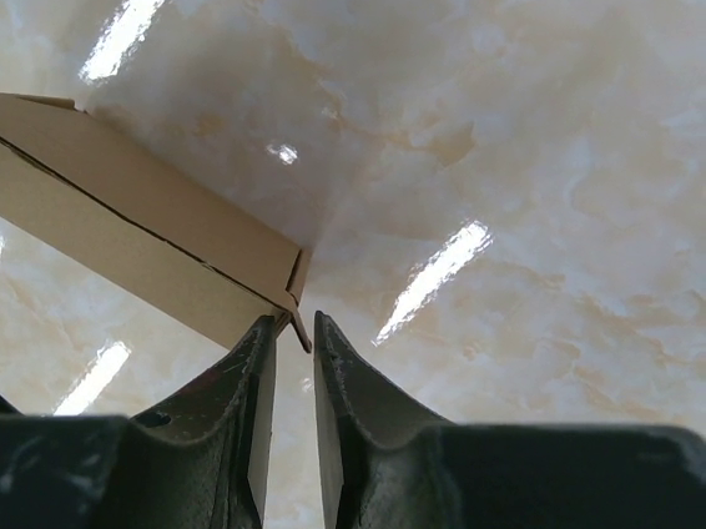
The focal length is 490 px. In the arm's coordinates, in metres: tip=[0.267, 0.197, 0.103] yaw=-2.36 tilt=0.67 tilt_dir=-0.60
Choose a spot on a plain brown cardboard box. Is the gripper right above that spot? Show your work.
Plain brown cardboard box: at (61, 175)
Where the gripper would land: (302, 309)
Gap right in the image ≈ -0.072 m
Gap up in the image ≈ 0.045 m
Image right, in the arm's axes = (cos(yaw), sin(yaw)) = (cos(-2.36), sin(-2.36)) = (-0.710, -0.704)
Image up, in the arm's axes = (-sin(yaw), cos(yaw)) = (0.704, -0.710)
Move = gap right * image right + gap up * image up = -0.072 * (-0.710, -0.704) + 0.045 * (0.704, -0.710) = (0.083, 0.019) m
Goal = tip + move = (0.267, 0.197) + (0.083, 0.019) = (0.350, 0.216) m
Length of the move = sqrt(0.083^2 + 0.019^2) = 0.085 m
Lined up (within 0.02 m)? 0.085 >= 0.02, so no
